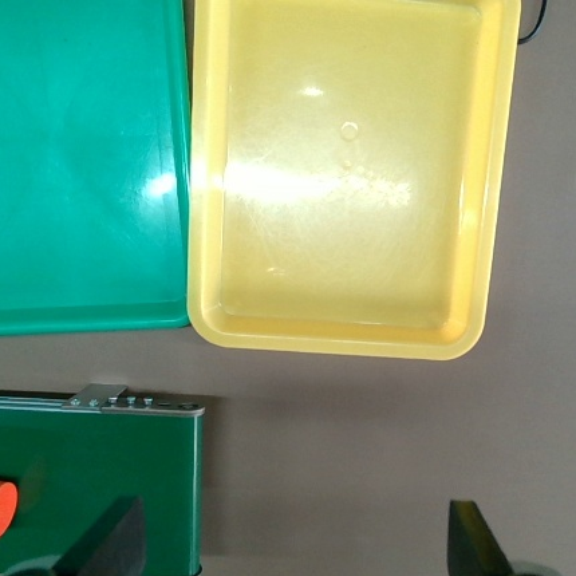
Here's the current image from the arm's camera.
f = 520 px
Question: In your own frame, how far and which ways do you need to move to touch the yellow tray at pixel <351, 117>? (in mm) Roughly is fine.
Answer: Right 28 millimetres, up 207 millimetres and forward 320 millimetres.

Question: In your own frame, how far and which ways do you need to move to touch the green tray at pixel <47, 106>? (in mm) Roughly is fine.
Answer: Left 236 millimetres, up 214 millimetres and forward 311 millimetres.

